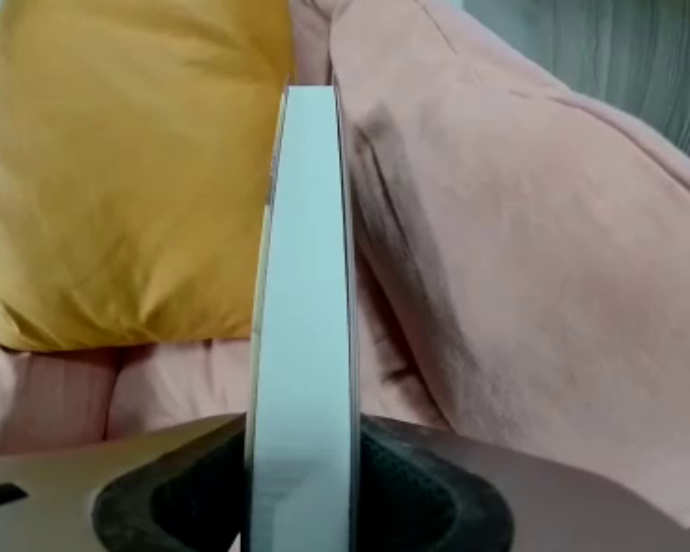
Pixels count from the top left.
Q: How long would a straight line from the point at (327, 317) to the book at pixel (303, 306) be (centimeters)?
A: about 0.9 centimeters
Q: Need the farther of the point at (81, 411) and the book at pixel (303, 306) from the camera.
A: the point at (81, 411)
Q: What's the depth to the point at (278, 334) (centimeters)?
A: about 8.6 centimeters
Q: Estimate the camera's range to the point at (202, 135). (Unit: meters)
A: about 0.197 meters
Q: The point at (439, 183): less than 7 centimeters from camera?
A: no
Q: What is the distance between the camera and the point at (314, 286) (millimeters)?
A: about 94 millimeters
